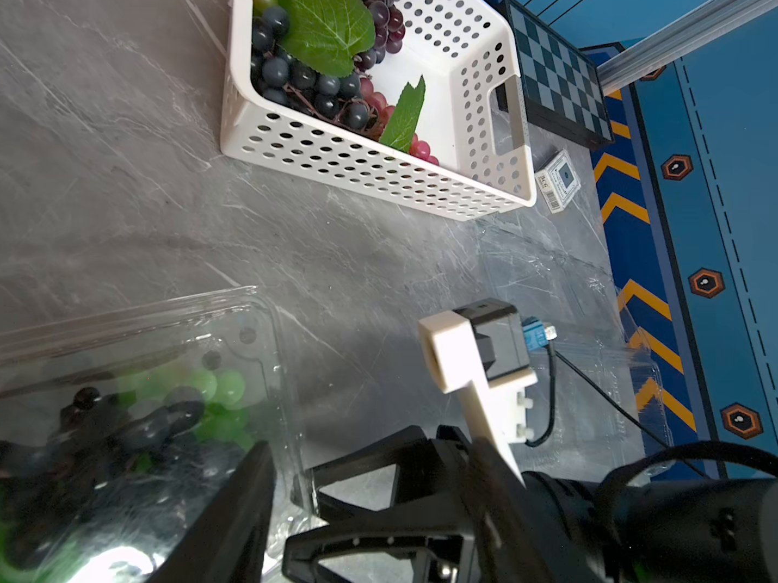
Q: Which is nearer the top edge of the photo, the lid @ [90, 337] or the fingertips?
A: the lid @ [90, 337]
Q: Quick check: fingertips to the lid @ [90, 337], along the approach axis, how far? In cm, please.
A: 9.6 cm
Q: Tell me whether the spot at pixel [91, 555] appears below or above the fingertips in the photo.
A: below
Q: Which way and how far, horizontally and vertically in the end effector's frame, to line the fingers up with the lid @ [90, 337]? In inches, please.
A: 6.1 in to the left; 1.6 in down
